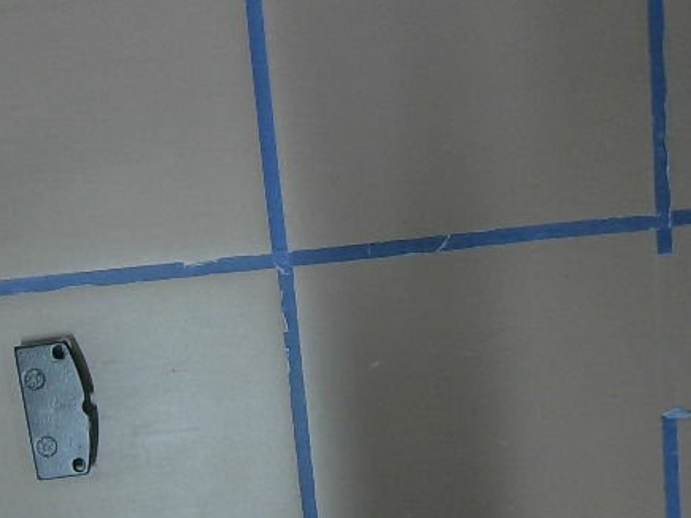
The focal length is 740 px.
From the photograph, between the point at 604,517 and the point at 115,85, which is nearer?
the point at 115,85

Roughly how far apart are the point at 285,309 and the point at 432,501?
162mm

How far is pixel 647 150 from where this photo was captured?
0.477 metres

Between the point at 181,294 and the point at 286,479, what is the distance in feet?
0.460

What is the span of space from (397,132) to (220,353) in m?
0.180

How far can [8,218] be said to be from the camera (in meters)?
0.461

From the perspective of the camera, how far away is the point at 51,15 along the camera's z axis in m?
0.455

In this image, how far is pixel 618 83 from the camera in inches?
18.64

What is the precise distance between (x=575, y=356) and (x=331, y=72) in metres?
0.239

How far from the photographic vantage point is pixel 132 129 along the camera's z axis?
0.462 m

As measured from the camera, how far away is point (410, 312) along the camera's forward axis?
1.562 ft

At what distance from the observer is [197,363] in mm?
472

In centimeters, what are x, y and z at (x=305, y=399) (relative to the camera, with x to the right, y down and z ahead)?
(-2.6, 9.2, 47.6)

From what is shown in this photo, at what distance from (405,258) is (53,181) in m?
0.229

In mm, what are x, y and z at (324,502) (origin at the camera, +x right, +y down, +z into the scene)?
(-14, 162, 481)

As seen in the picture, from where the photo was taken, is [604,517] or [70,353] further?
[604,517]

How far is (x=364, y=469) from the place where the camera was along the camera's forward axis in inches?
18.93

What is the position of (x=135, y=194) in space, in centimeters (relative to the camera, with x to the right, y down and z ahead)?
(-13.3, -4.1, 46.4)

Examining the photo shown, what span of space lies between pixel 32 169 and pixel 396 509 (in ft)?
1.058

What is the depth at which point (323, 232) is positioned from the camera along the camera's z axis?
0.471 metres
